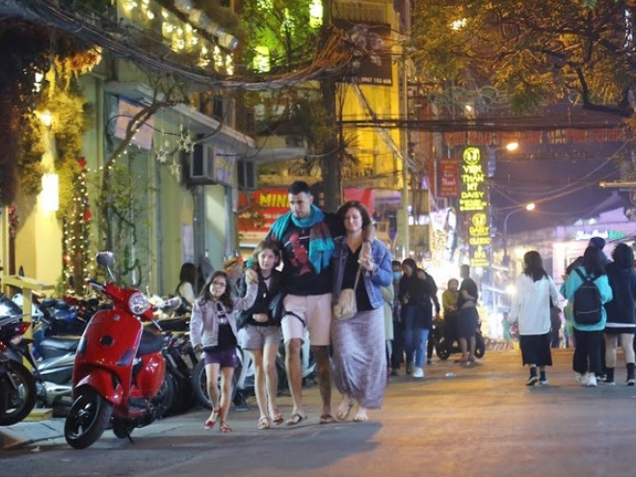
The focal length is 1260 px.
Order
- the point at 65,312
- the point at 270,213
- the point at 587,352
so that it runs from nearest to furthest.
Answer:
the point at 65,312 < the point at 587,352 < the point at 270,213

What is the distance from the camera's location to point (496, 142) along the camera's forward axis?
43366 mm

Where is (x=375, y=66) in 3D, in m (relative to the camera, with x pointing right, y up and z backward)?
(1.56, 4.71, -34.25)

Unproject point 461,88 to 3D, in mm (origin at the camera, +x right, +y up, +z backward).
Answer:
(3373, 3544, -29589)

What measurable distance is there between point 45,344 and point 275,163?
21548 millimetres

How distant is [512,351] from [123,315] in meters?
23.8

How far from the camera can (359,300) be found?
1161 cm

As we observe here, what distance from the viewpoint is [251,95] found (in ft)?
91.3

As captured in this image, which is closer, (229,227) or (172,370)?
(172,370)

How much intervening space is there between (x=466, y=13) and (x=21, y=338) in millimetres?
12826

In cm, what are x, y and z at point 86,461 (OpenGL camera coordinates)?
(-177, -170, -960)

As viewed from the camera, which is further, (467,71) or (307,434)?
(467,71)

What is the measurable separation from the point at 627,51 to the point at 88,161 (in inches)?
391

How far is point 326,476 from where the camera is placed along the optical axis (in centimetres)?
815

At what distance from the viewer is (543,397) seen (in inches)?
561

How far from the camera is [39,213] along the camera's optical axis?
694 inches

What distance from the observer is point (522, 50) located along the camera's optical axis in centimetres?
2243

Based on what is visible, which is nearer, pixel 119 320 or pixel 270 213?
pixel 119 320

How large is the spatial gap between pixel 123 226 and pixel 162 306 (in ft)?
28.7

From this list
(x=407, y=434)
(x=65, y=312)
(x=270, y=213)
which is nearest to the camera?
(x=407, y=434)

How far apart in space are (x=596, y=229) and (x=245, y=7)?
5048 cm

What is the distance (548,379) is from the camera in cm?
1829

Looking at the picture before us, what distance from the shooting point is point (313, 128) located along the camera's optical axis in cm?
2906
